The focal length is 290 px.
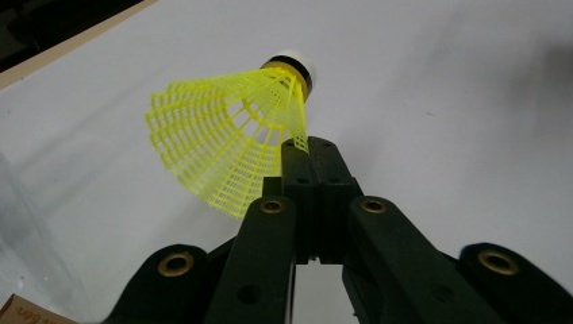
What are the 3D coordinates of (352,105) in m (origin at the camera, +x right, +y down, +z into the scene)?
(0.050, -0.043, 0.226)

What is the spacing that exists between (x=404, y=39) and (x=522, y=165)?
16.3 centimetres

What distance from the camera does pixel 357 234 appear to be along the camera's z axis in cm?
6.9

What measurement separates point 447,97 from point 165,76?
0.813 ft

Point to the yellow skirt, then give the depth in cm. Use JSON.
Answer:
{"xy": [223, 147], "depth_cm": 12.8}

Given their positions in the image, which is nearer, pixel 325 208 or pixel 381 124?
pixel 325 208

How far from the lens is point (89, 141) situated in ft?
0.745

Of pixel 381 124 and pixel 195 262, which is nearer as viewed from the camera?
pixel 195 262

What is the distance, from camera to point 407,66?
25.4cm

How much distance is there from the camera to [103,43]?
1.103 feet

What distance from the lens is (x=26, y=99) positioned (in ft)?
0.899

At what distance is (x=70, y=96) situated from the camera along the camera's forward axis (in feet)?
0.888

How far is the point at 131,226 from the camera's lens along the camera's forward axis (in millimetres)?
174

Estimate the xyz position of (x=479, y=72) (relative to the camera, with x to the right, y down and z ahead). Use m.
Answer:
(0.158, -0.074, 0.240)

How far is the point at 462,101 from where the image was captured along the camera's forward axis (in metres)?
0.219

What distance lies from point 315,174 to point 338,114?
0.141 m

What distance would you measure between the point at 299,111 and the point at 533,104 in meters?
0.201

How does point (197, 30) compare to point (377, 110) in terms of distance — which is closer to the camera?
point (377, 110)
